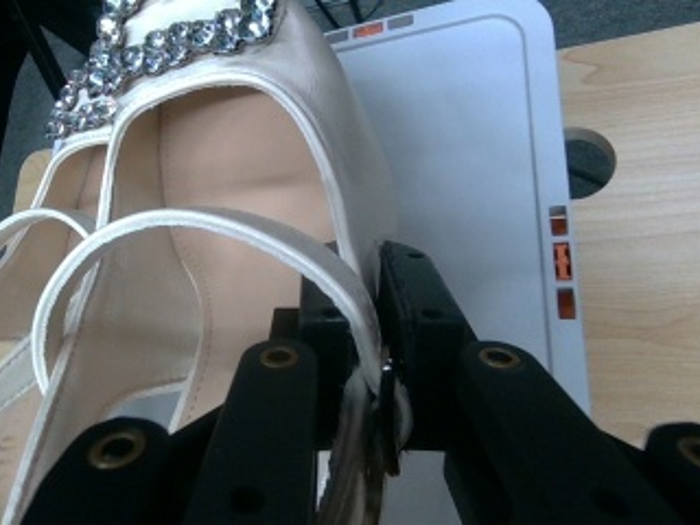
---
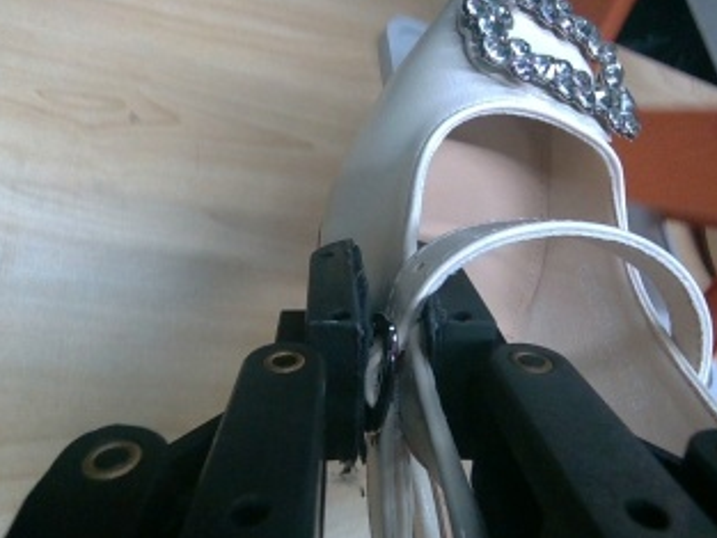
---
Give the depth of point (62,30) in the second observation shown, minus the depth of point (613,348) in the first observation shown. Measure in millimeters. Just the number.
-66
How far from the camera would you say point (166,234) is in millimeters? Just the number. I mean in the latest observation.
219
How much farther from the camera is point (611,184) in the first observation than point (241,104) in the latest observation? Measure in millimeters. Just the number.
51
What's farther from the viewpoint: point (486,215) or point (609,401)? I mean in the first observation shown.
point (609,401)
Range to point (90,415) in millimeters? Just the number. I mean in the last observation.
180
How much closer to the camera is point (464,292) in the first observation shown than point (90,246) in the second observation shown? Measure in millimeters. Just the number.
37
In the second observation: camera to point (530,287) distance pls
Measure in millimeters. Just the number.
175
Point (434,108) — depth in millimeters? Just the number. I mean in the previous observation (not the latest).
180
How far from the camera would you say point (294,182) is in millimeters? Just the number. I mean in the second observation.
262
